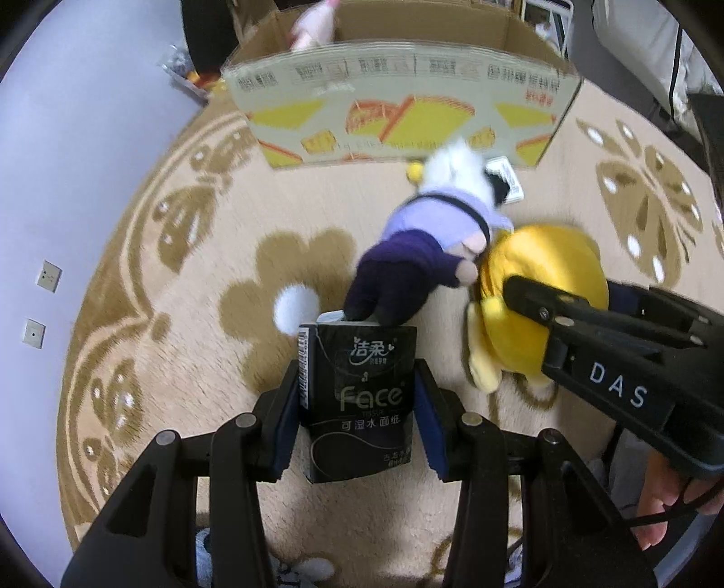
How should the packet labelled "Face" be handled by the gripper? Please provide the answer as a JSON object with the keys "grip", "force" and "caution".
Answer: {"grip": "Hold the packet by its two opposite sides between the jaws", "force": "gentle", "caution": "Avoid squeezing hard enough to crush or tear the packet"}
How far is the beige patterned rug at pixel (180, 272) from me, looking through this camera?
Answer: 203mm
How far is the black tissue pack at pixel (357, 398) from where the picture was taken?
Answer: 98mm
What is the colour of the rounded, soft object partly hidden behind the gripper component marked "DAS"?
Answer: The rounded, soft object is predominantly yellow.
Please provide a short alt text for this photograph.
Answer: A gripper holds a small packet above a patterned rug, with soft toys and an open box nearby.
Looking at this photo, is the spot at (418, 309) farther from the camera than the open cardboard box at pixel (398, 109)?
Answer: no
